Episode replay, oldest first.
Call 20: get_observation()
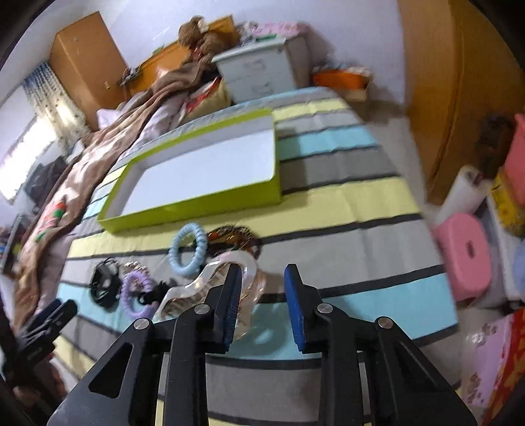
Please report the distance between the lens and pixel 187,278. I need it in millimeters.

Maybe 176 mm.

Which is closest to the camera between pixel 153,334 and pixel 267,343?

Pixel 153,334 is closer.

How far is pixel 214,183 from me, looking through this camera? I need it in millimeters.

The depth is 239 mm.

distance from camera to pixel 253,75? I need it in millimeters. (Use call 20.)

About 814 mm.

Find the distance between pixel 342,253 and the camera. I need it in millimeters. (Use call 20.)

Roughly 148 mm from the viewpoint.

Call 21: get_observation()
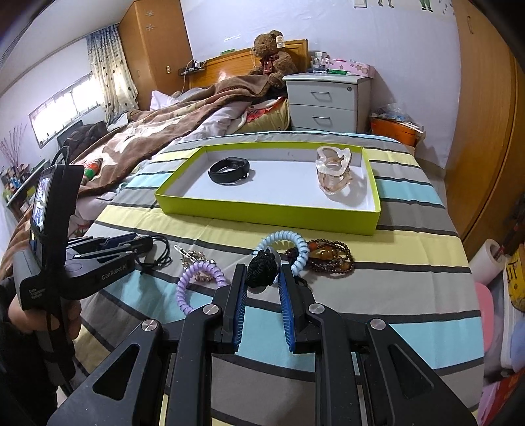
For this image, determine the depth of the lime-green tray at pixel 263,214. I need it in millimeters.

Close to 209 mm.

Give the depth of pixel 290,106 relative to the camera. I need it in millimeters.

About 977 mm from the camera.

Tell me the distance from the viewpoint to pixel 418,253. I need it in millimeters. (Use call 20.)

It's about 124 mm away.

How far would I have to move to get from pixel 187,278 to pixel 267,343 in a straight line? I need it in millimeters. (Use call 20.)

About 95 mm apart.

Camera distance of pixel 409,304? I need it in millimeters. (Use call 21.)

The depth is 128 mm.

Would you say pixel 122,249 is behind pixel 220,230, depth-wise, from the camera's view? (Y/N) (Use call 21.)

N

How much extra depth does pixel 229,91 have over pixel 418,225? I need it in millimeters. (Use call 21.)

The gap is 759 mm.

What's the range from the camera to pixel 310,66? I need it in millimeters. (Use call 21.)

Around 1049 mm.

